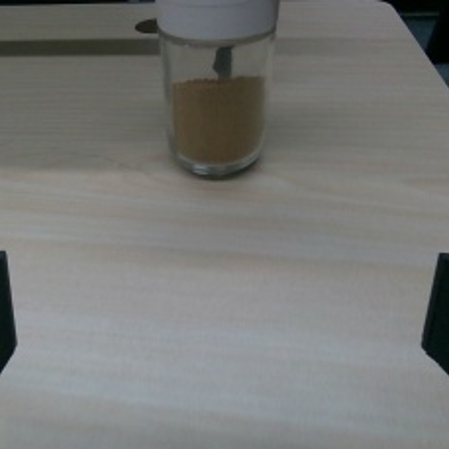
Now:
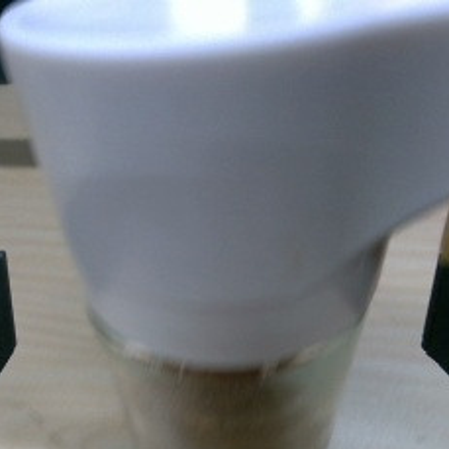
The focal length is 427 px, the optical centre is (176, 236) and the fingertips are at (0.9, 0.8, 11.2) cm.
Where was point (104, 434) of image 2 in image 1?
[154, 160]
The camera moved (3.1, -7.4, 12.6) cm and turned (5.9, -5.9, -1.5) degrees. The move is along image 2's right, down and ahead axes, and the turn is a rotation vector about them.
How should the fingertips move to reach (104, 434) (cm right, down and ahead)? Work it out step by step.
In image 1: (154, 160)
Lens distortion: small
Corrected for the turn = (154, 160) rotated by (-5.9, 5.9, 1.5) degrees = (199, 205)
Disparity in y = 205 − 434 = -229 px
Pixels from centre = 205 − 236 = -31 px
Depth = (focal length × move down − pixels from centre × move ahead) / disparity = (427 × (-7.4) − (-31) × 12.6) / (-229) = (-3159.8 − (-390.6)) / (-229) = -2769.2 / (-229) = 12.1 cm
Right of the camera = (x − centre x) × depth / focal length = (104 − 176) × 12.1 / 427 = -2.0 cm
Down from the camera = (y − centre y) × depth / focal length = (434 − 236) × 12.1 / 427 = 5.6 cm
Offset = (right, down, depth) − fingertips = (-2.0, 5.6, 12.1) − (0.9, 0.8, 11.2) = (-2.9, 4.8, 0.9) cm
Is that point where the fingertips would close? no
